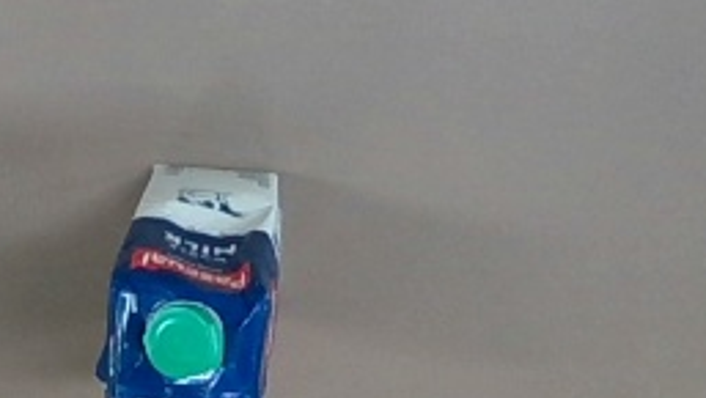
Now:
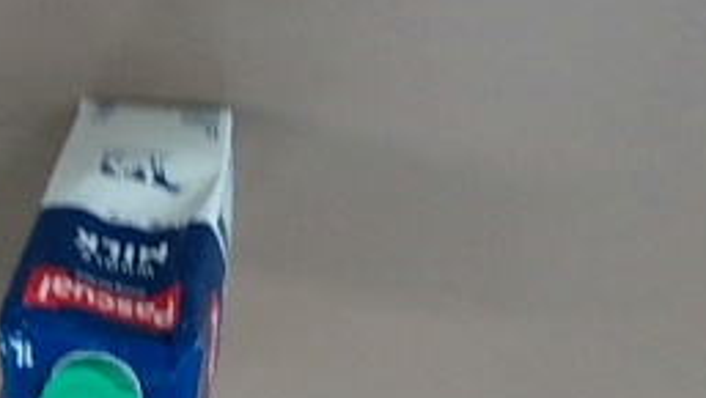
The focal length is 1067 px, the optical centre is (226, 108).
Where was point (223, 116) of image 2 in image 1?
[271, 177]
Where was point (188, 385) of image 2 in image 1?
[257, 331]
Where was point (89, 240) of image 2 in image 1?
[174, 238]
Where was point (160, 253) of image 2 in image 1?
[230, 250]
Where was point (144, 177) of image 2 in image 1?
[212, 205]
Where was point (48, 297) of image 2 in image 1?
[148, 263]
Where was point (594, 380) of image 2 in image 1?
out of view
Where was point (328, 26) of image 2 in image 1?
[356, 107]
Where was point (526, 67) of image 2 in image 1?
[516, 143]
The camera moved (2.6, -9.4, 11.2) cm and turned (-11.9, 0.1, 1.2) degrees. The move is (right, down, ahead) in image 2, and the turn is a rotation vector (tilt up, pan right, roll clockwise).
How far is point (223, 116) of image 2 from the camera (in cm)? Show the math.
Same point in image 1: (271, 177)
Lens distortion: small
Without the rotation = (271, 177) rotated by (11.9, -0.1, -1.2) degrees = (269, -47)
Disparity in y = -47 - 116 = -163 px
Pixels from centre = -47 - 108 = -155 px
Depth = (focal length * move down - pixels from centre * move ahead) / disparity = (1067 * (-9.4) - (-155) * 11.2) / (-163) = (-10029.8 - (-1736)) / (-163) = -8293.8 / (-163) = 50.9 cm
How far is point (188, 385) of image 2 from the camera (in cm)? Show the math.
Same point in image 1: (257, 331)
Lens distortion: small
Without the rotation = (257, 331) rotated by (11.9, -0.1, -1.2) degrees = (257, 106)
Disparity in y = 106 - 385 = -279 px
Pixels from centre = 106 - 108 = -2 px
Depth = (focal length * move down - pixels from centre * move ahead) / disparity = (1067 * (-9.4) - (-2) * 11.2) / (-279) = (-10029.8 - (-22.4)) / (-279) = -10007.4 / (-279) = 35.9 cm
